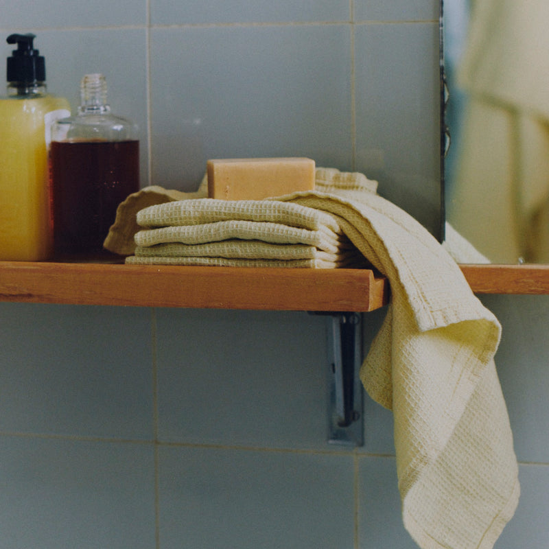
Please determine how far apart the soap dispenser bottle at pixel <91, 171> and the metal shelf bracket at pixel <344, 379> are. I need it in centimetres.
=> Just about 28.0cm.
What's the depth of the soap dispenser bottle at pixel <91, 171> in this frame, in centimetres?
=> Around 84.1cm.
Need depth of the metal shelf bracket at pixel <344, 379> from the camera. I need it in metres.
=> Roughly 0.907m from the viewpoint.
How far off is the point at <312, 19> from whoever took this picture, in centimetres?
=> About 90.6cm from the camera.
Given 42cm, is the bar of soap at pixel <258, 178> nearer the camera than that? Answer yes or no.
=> no
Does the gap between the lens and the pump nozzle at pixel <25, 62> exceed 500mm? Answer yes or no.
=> yes
